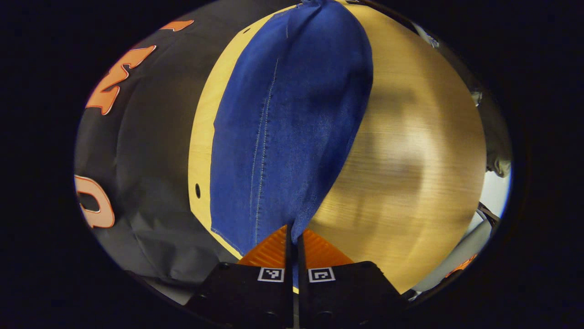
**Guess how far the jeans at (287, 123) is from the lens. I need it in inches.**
Roughly 6.0 inches.

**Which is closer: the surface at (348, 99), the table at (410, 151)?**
The table at (410, 151).

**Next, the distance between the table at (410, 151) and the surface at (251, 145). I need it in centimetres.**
Roughly 18.1 centimetres.

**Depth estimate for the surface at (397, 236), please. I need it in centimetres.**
Roughly 9.0 centimetres.

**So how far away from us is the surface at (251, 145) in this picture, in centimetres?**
Roughly 18.8 centimetres.

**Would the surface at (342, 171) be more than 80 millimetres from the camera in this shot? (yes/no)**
Yes.

